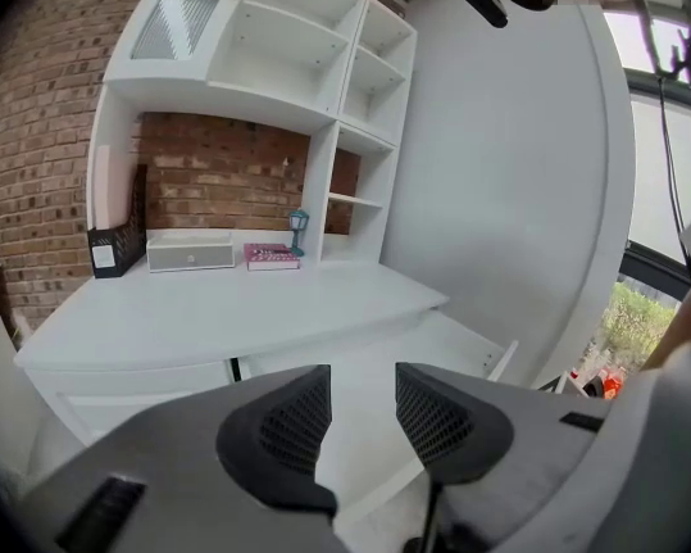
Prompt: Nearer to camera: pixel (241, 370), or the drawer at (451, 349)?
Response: Pixel (241, 370)

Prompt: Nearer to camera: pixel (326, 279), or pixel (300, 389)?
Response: Pixel (300, 389)

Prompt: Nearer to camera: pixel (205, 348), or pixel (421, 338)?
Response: Pixel (205, 348)

